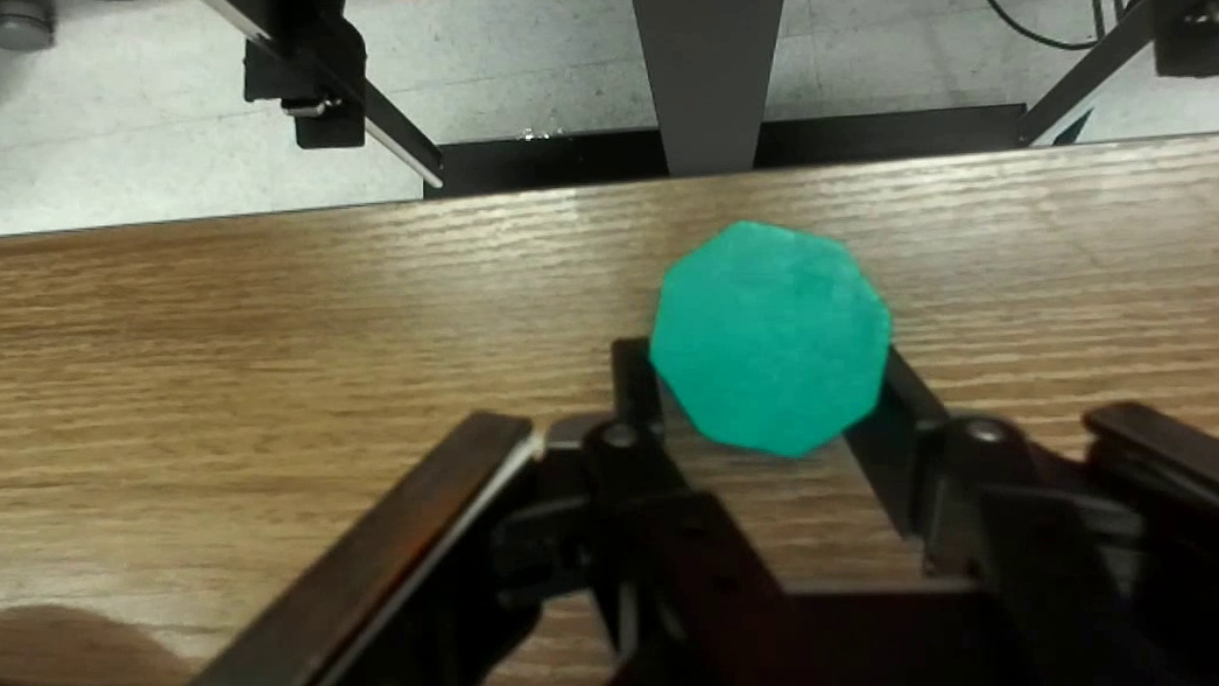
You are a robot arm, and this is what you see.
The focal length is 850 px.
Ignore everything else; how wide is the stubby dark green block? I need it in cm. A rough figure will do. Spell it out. four centimetres
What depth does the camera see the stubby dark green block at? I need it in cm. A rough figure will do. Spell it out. fifteen centimetres
